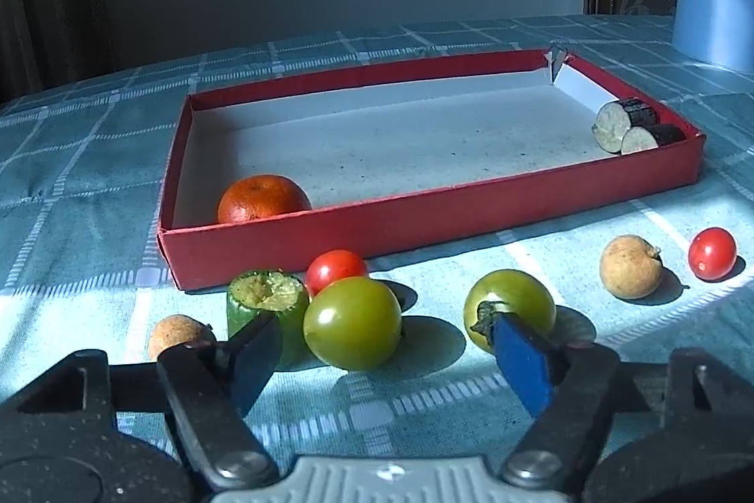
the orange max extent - 0.040 metres
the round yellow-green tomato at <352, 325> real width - 0.035 metres
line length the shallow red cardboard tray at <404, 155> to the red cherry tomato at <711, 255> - 0.197 metres
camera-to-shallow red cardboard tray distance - 0.326 metres
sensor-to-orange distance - 0.223 metres
